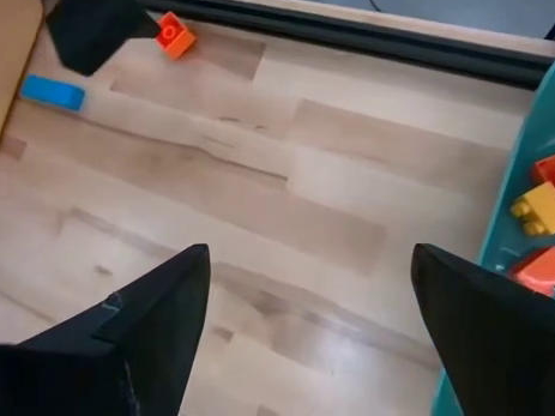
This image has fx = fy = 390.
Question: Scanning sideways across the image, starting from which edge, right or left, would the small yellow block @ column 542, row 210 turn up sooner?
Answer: right

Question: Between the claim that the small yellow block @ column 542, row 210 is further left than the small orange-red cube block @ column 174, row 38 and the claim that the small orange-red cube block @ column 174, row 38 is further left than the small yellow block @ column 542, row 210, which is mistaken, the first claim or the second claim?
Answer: the first claim

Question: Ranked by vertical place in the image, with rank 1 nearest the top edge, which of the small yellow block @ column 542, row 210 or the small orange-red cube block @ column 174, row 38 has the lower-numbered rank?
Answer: the small orange-red cube block

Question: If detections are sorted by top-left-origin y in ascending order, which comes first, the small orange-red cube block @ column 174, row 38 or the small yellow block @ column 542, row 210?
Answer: the small orange-red cube block

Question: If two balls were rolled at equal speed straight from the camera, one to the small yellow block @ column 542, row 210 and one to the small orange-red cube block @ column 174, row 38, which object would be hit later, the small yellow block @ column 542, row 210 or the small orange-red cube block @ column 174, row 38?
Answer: the small orange-red cube block

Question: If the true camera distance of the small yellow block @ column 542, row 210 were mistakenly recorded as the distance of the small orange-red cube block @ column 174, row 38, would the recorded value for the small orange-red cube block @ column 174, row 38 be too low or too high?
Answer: too low

